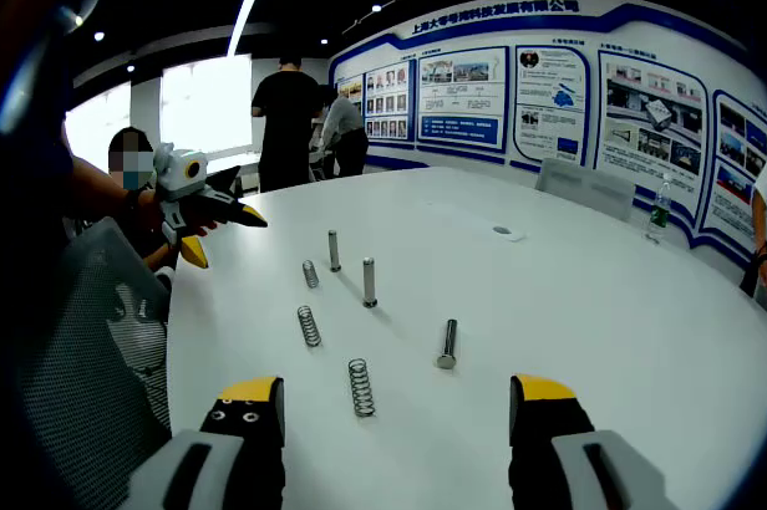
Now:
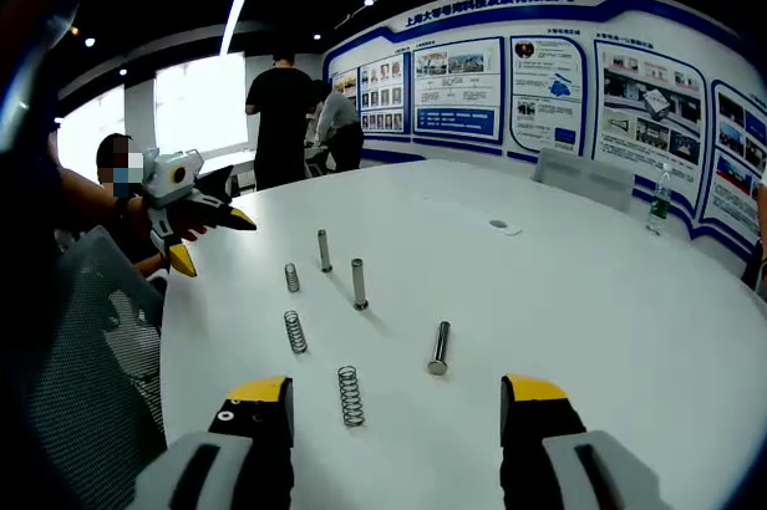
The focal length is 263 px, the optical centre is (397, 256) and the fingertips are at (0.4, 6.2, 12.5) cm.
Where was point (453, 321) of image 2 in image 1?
[460, 320]
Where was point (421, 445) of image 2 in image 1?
[429, 437]
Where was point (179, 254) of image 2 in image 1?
[192, 245]
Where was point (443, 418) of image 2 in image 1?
[451, 411]
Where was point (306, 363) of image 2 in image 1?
[320, 356]
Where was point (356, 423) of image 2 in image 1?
[367, 413]
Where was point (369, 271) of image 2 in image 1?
[378, 271]
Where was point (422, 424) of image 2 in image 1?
[431, 417]
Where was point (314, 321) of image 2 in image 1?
[326, 317]
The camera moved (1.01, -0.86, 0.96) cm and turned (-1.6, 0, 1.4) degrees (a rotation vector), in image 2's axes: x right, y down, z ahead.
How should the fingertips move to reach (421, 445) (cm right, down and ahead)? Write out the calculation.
In image 1: (429, 437)
Lens distortion: too large to triangulate
Depth by eye ≈ 14.9 cm
Right of the camera ≈ 1.7 cm
Down from the camera ≈ 13.3 cm
Offset = (right, down, depth) − fingertips = (1.7, 13.3, 14.9) − (0.4, 6.2, 12.5) = (1.3, 7.1, 2.4) cm
Is that point where the fingertips would close? no
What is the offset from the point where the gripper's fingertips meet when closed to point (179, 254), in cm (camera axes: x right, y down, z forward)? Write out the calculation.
In image 1: (192, 245)
Lens distortion: too large to triangulate
Depth by eye ≈ 21.1 cm
Right of the camera ≈ -23.4 cm
Down from the camera ≈ -0.2 cm
Offset = (right, down, depth) − fingertips = (-23.4, -0.2, 21.1) − (0.4, 6.2, 12.5) = (-23.8, -6.4, 8.6) cm
Is that point where the fingertips would close? no
